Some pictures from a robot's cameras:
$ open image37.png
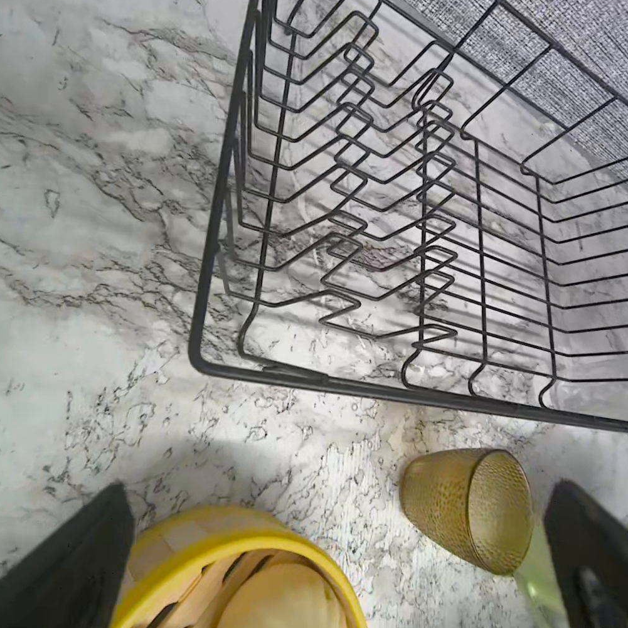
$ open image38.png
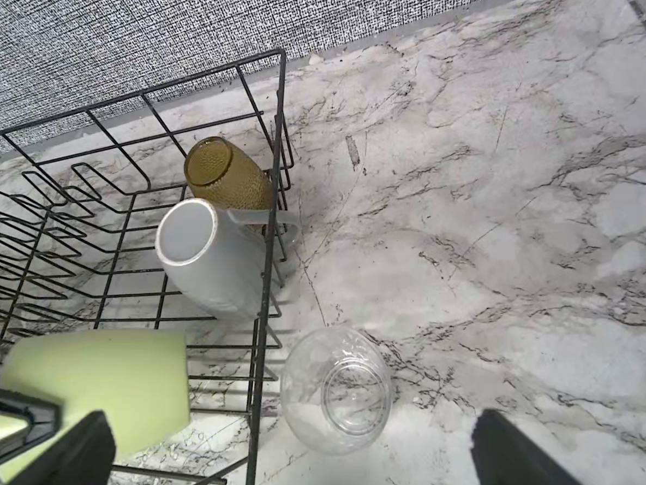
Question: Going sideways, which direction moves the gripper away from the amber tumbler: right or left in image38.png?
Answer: right

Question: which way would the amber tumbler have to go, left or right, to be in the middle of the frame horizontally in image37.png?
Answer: left

